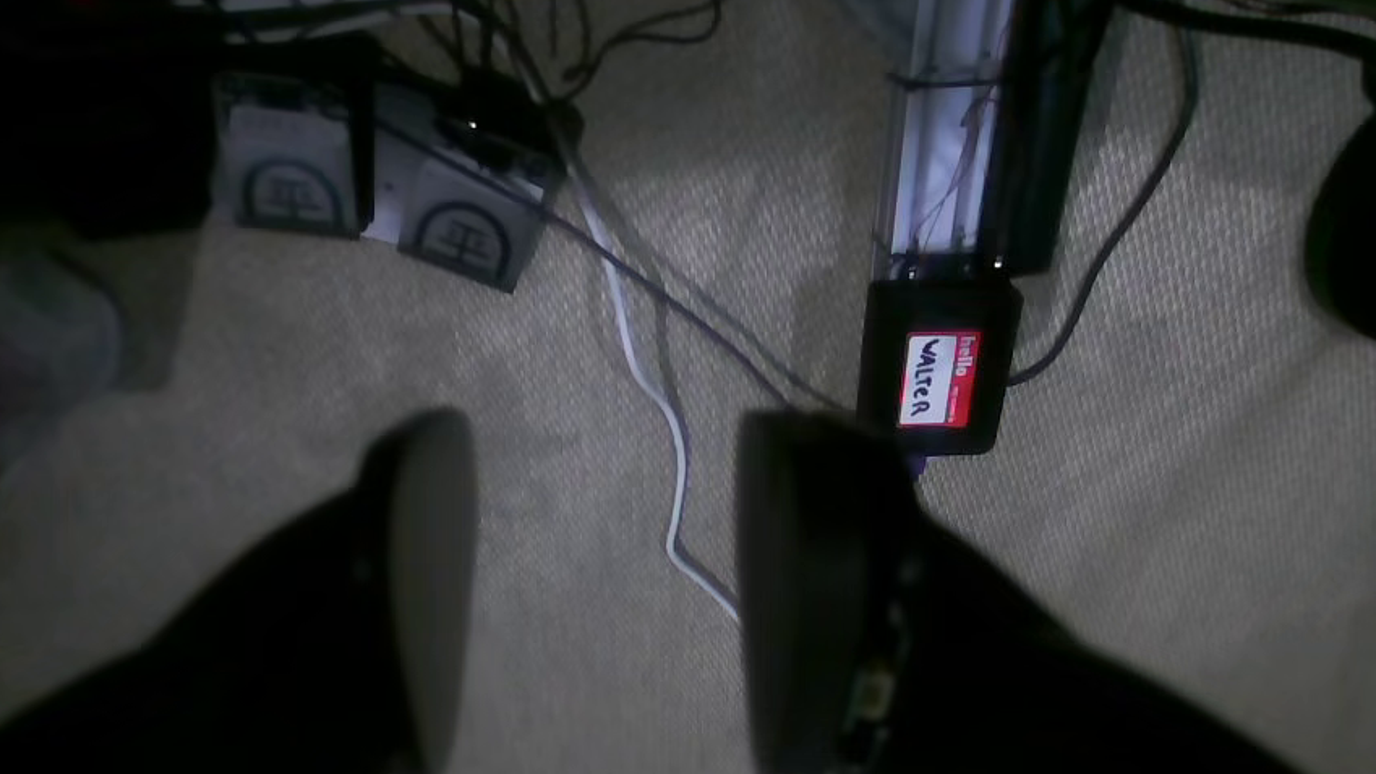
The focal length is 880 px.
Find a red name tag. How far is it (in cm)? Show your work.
Location: (942, 373)
Edge pixels: (931, 429), (944, 331)
Size in the image = sqrt((944 - 931)^2 + (429 - 331)^2) = 99 px
Actual size ≈ 6.8 cm
Depth = focal length * actual size / size in the image = 880 * 6.8 / 99 = 60.4 cm
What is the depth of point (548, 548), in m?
0.820
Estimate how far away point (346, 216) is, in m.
0.619
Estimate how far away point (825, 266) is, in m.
0.661
